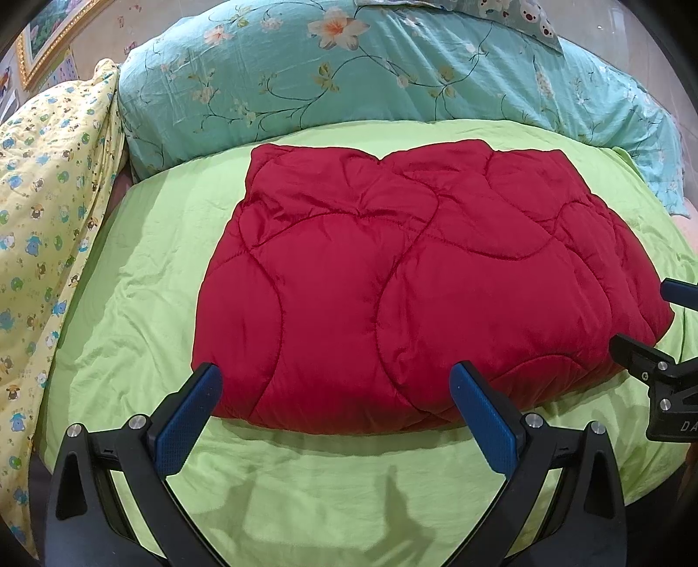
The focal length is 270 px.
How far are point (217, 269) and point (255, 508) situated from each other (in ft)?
0.687

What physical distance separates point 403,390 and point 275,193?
0.203 m

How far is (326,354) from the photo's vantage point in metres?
0.161

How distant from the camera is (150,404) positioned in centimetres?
22.0

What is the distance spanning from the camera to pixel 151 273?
349 mm

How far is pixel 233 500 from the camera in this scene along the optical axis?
0.163 metres

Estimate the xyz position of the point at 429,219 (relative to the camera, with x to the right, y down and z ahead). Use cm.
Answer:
(7.5, -5.4, 20.6)

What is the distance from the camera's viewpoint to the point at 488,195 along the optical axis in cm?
21.3

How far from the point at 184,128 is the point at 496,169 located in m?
0.622

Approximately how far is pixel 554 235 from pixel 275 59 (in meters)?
0.548

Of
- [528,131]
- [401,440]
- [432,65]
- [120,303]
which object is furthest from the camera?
[528,131]

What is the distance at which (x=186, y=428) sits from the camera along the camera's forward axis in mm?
72

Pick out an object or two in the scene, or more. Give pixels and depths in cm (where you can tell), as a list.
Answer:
- red quilted garment (410, 279): 17.4 cm
- lime green sheet (144, 271): 35.5 cm
- yellow printed blanket (39, 209)
- teal floral duvet (349, 70): 41.1 cm

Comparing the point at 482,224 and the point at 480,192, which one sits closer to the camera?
the point at 482,224

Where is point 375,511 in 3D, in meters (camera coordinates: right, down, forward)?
(0.030, 0.177, 0.155)

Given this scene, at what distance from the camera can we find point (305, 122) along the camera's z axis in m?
0.501

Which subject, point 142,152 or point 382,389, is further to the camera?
point 142,152

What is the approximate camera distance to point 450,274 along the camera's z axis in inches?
6.66
